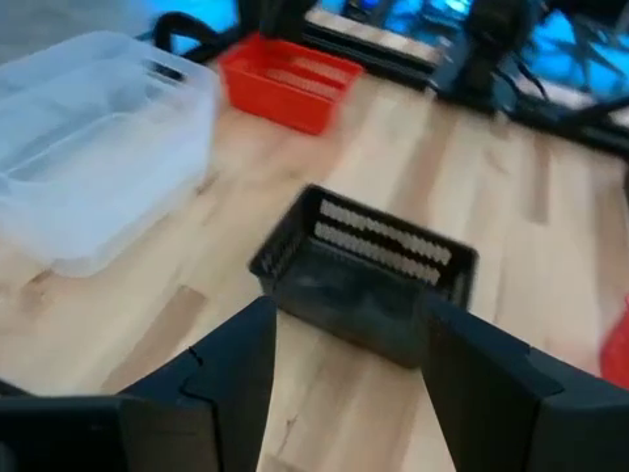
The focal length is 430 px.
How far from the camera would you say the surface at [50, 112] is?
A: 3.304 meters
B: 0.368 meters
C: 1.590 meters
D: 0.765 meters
B

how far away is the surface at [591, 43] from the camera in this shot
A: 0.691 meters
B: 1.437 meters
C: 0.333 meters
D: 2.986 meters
D

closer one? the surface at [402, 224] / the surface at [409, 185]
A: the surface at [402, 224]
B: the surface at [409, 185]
A

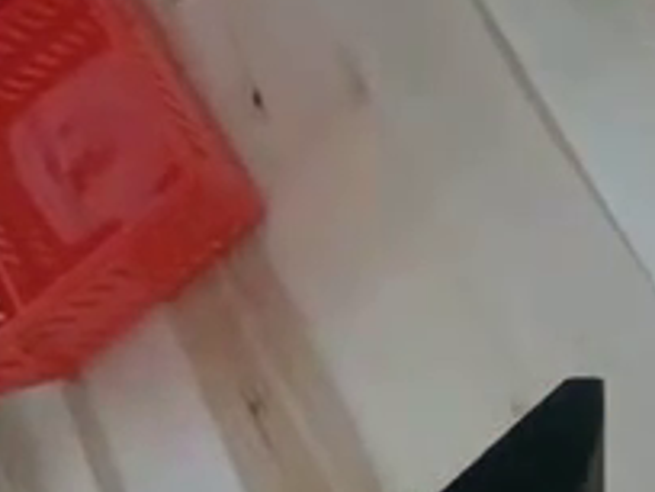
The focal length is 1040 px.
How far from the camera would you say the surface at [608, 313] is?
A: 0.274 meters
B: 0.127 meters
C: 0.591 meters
A

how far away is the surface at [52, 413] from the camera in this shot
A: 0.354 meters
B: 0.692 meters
A

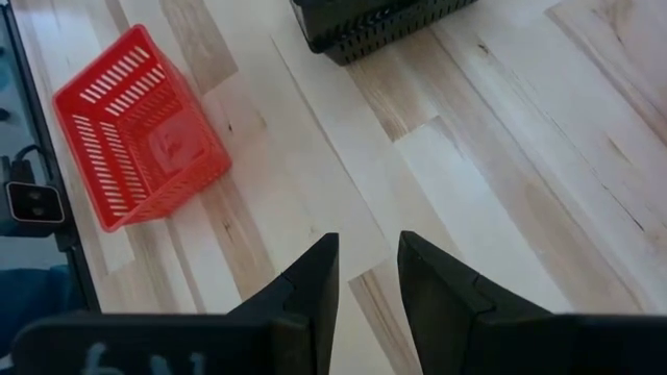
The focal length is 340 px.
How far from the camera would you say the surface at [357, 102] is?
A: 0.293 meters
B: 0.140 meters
A

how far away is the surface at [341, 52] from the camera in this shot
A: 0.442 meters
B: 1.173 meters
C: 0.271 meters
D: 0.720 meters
C

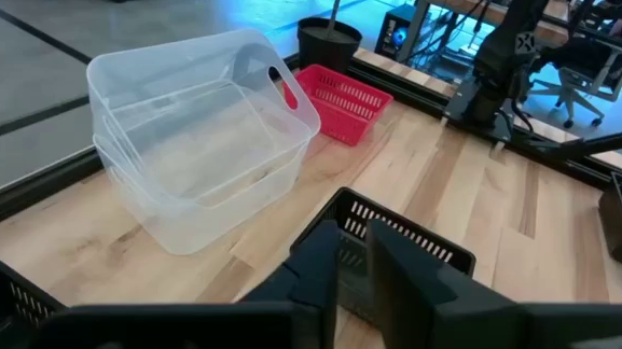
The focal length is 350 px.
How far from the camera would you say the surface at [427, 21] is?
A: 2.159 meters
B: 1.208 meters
A

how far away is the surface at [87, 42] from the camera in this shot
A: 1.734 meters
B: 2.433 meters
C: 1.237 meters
B

